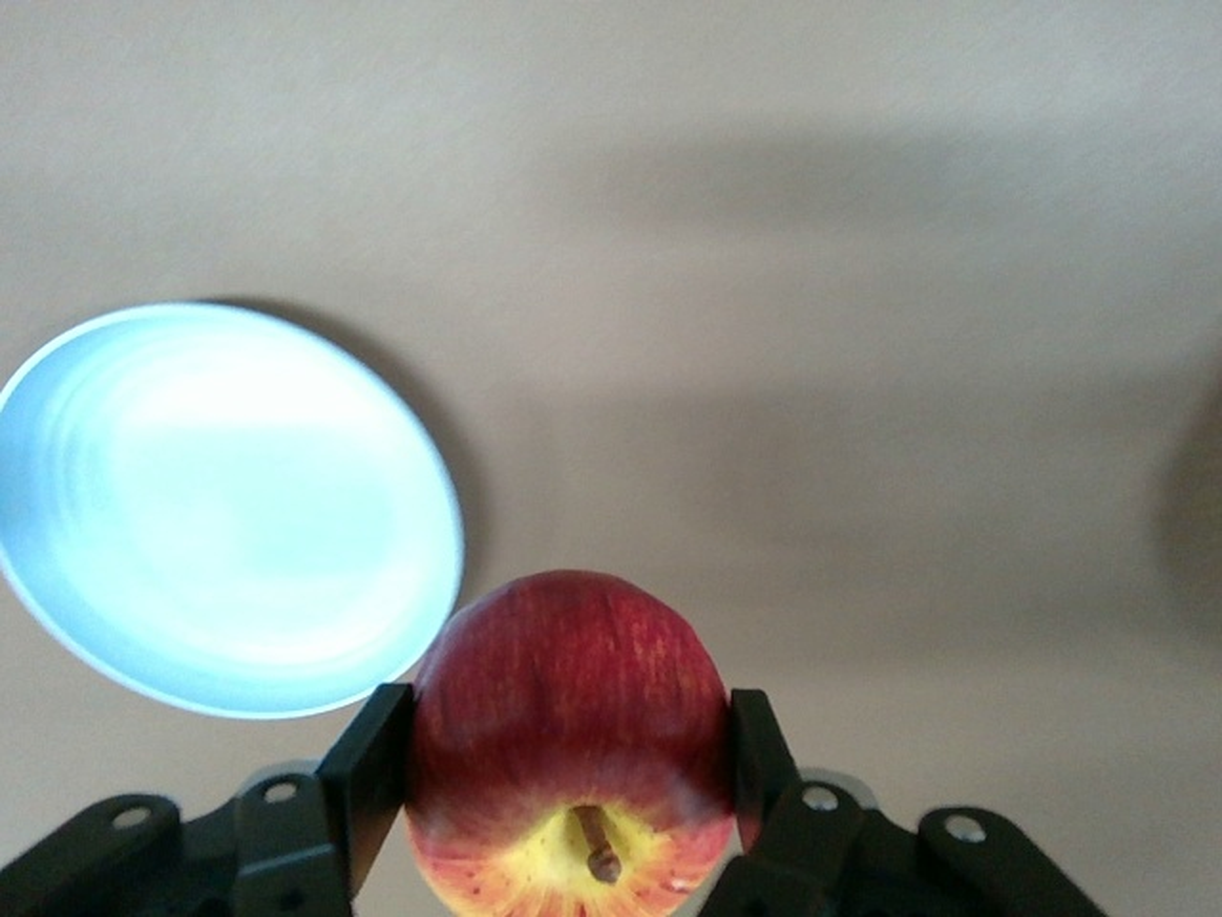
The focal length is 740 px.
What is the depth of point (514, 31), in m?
0.270
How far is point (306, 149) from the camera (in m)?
0.282
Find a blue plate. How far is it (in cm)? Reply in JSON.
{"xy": [231, 524], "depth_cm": 33.8}
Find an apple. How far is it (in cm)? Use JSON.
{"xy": [569, 782], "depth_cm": 12.8}
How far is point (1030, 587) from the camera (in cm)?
37.2
